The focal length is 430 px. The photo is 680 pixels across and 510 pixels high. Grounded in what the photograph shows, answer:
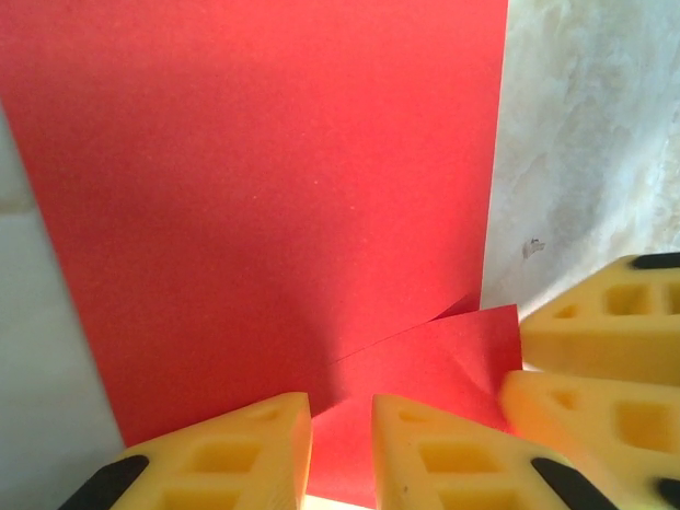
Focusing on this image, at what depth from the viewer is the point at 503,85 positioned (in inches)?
4.44

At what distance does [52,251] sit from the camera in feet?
0.185

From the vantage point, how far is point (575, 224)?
16.3 cm

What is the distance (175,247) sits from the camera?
67 mm

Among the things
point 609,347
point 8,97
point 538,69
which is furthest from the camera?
point 538,69

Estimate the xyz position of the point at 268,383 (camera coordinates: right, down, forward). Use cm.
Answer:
(-1.4, 2.5, 8.4)

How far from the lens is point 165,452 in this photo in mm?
64

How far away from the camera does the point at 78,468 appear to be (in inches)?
2.58

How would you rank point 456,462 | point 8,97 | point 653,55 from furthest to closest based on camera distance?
point 653,55 → point 456,462 → point 8,97

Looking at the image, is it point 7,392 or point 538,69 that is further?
point 538,69

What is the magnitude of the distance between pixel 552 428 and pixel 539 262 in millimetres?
75

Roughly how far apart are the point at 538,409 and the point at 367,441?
0.132 feet

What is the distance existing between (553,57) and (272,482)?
0.434ft

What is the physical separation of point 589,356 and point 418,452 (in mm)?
60

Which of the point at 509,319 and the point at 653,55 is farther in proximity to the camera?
the point at 653,55

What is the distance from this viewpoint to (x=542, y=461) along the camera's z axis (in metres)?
0.063

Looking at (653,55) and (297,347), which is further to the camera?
(653,55)

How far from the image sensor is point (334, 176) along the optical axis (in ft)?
0.273

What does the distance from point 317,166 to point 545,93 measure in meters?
0.086

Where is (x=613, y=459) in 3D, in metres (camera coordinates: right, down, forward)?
(0.049, 0.036, 0.076)

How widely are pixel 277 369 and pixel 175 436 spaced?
0.073 feet

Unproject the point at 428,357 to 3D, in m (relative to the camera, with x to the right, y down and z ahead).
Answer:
(0.023, 0.027, 0.113)

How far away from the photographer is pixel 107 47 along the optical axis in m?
0.055
